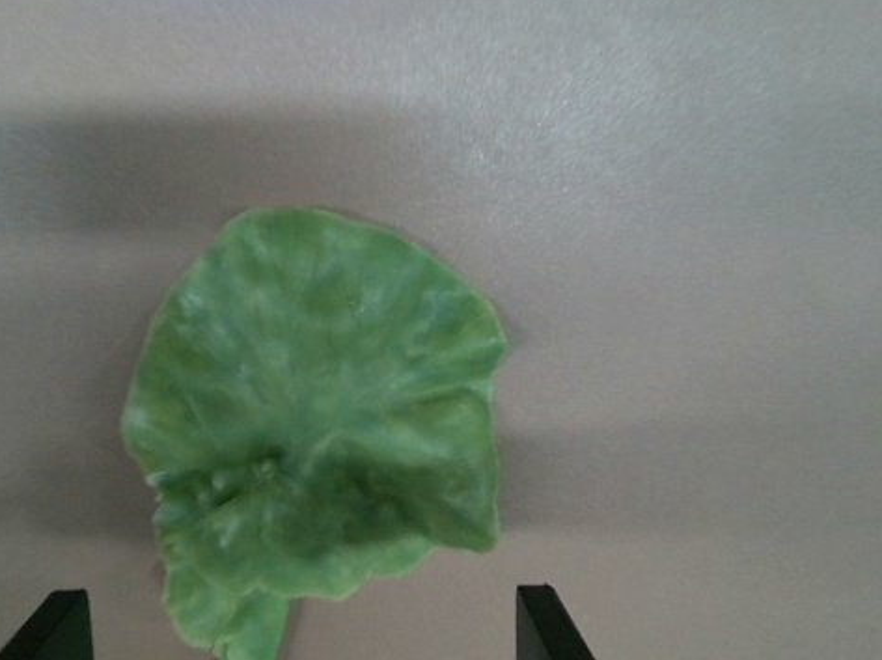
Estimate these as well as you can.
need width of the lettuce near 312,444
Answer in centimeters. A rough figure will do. 12 centimetres
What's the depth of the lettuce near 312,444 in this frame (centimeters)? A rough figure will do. 21 centimetres
